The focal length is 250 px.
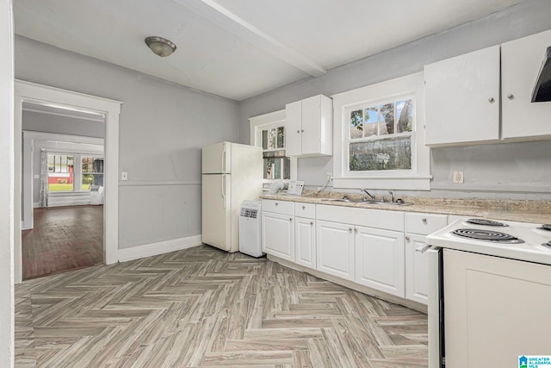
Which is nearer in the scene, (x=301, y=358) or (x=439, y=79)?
(x=301, y=358)

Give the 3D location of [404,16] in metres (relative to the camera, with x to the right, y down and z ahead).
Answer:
(1.17, -1.52, 2.30)

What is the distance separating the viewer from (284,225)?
314 cm

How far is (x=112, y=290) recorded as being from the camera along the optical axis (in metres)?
2.50

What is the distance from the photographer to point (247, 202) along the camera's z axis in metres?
3.68

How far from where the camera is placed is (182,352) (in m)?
1.64

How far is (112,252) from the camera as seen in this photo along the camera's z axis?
3.23 meters

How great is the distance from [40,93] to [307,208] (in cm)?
316

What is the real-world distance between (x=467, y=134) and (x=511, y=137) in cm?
27

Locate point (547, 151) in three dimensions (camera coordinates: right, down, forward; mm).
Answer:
(2161, -259, 1999)

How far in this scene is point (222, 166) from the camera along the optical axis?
145 inches

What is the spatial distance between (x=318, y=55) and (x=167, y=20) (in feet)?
5.50

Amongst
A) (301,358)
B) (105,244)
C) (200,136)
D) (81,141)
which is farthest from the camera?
(81,141)

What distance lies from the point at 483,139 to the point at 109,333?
3.21m

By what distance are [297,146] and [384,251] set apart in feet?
5.67

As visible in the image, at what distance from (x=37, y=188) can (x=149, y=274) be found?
309 inches

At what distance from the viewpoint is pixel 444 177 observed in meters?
2.46

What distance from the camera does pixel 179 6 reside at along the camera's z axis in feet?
7.19

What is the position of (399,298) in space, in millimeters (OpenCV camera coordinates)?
(1105, 1017, 2240)

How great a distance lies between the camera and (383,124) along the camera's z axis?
2.97 m

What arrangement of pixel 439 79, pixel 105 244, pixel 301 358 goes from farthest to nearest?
pixel 105 244 → pixel 439 79 → pixel 301 358

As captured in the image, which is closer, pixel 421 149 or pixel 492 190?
pixel 492 190

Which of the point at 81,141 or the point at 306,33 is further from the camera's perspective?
the point at 81,141
